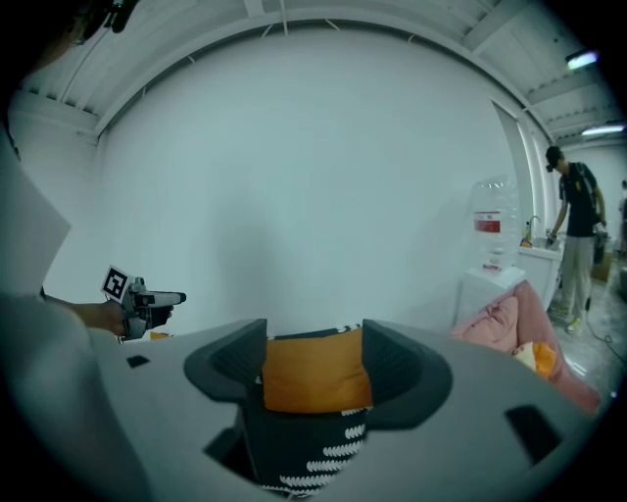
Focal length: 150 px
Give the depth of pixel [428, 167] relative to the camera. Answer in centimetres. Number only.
60.7

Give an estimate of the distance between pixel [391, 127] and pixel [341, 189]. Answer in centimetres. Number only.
44.5

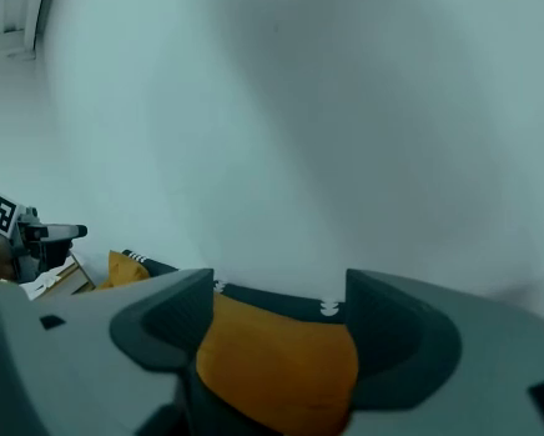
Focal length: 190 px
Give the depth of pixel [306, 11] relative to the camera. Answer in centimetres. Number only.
16.5

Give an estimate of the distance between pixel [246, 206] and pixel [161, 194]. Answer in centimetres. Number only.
32.8

